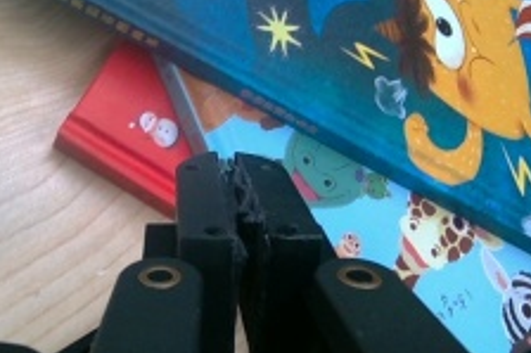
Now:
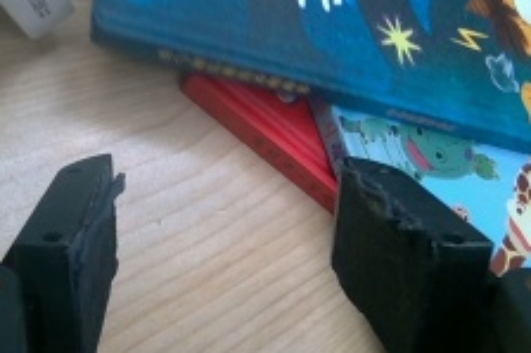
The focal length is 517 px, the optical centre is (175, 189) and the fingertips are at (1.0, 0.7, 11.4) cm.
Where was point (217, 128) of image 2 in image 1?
[95, 181]
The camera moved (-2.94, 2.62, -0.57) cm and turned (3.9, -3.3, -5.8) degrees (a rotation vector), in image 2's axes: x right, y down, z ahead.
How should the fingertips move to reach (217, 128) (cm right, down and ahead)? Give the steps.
Same point in image 1: (95, 181)
Lens distortion: small
Without the rotation = (95, 181) rotated by (-3.9, 3.3, 5.8) degrees = (125, 210)
Shift in x = 125 - 217 = -92 px
Pixels from centre = 125 - 175 = -50 px
Depth = (focal length * move right - pixels from centre * move ahead) / shift = (517 * (-2.94) - (-50) * (-0.57)) / (-92) = (-1519.98 - 28.5) / (-92) = -1548.48 / (-92) = 16.8 cm
Right of the camera = (x - centre x) * depth / focal length = (217 - 175) * 16.8 / 517 = 1.4 cm
Down from the camera = (y - centre y) * depth / focal length = (128 - 189) * 16.8 / 517 = -2.0 cm
From the fingertips = (right, down, depth) - fingertips = (1.4, -2.0, 16.8) - (1.0, 0.7, 11.4) = (0.4, -2.7, 5.4) cm
Between the fingers? no
